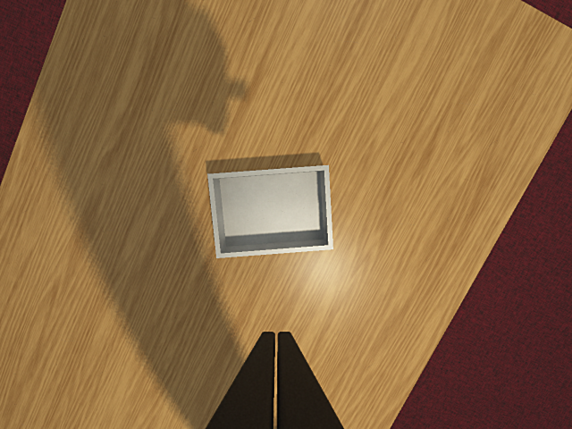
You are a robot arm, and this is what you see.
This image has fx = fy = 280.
straight-line distance the tray located at column 271, row 211 to pixel column 417, row 396: 145.9 cm
pixel column 417, row 396 camera distance: 134.2 cm
the tray located at column 271, row 211 depth (from camera): 36.5 cm
front-most of pixel column 521, row 273, pixel column 128, row 274: Pixel column 128, row 274
pixel column 84, row 219 camera distance: 36.5 cm
depth reading for pixel column 391, row 370: 39.8 cm
